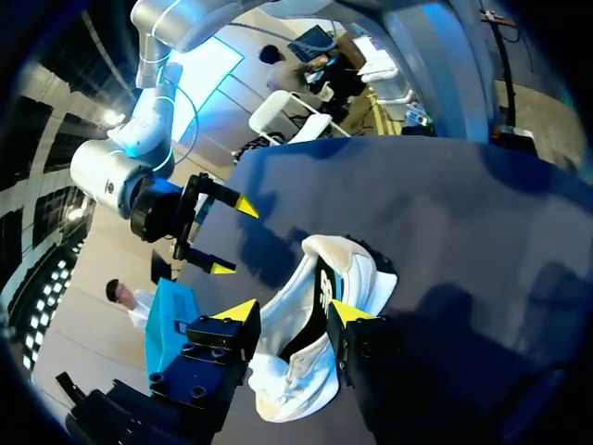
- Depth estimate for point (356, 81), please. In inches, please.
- ~70.9 inches
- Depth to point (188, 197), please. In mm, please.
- ~238 millimetres
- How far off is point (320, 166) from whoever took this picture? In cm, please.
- ~43.6 centimetres
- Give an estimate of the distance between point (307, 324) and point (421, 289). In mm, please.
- ~147 millimetres
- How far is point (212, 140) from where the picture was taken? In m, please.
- ~1.831 metres
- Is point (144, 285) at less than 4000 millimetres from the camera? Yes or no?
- yes
